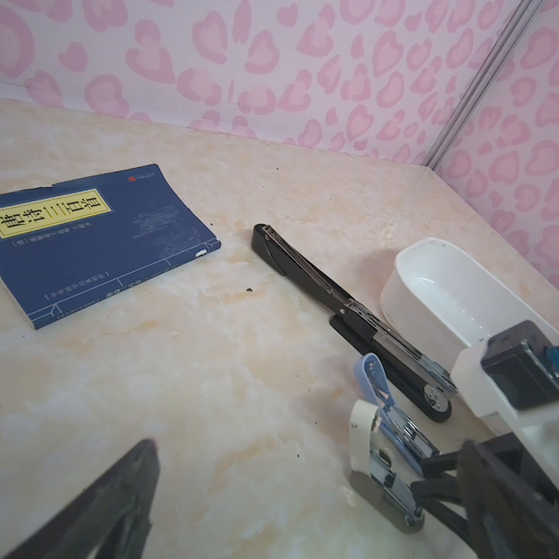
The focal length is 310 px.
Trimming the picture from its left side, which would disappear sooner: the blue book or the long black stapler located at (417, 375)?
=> the blue book
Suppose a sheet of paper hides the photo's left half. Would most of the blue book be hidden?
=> yes
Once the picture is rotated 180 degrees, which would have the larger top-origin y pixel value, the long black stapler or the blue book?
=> the blue book
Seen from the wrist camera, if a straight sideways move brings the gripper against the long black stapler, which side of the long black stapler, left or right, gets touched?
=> left
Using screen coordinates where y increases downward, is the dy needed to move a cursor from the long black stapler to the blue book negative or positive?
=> negative
